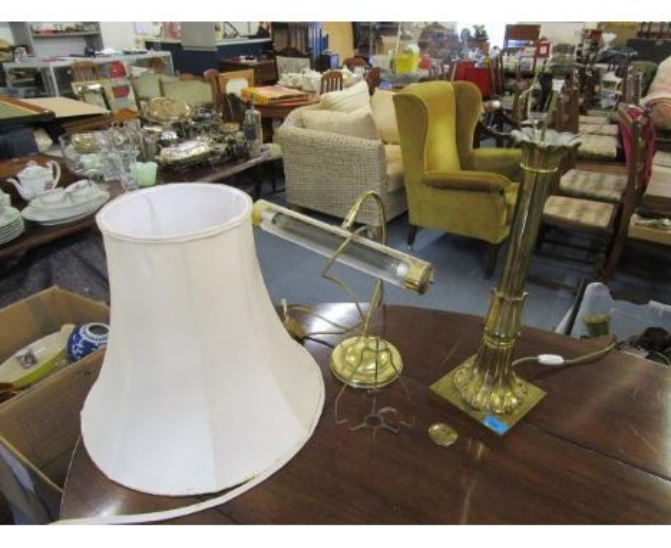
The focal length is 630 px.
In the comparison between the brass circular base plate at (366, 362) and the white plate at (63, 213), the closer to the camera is the brass circular base plate.
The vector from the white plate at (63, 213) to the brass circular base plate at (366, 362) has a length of 125 centimeters.
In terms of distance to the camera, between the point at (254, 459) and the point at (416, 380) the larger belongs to the point at (416, 380).
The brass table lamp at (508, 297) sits 94 centimeters from the camera.
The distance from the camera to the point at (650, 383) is 110 centimeters.
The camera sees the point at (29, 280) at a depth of 217 centimeters.
